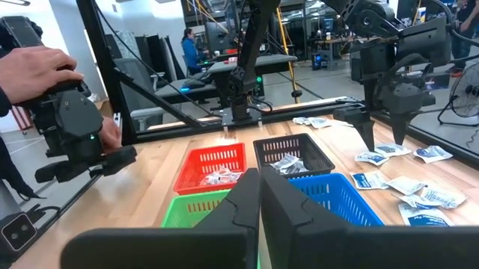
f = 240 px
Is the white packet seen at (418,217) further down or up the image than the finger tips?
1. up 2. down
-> 2.
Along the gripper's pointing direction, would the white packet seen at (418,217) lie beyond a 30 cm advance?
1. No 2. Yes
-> 1.
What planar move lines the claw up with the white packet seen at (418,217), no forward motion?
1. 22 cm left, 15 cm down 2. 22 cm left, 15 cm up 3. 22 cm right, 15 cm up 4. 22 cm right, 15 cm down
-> 4.
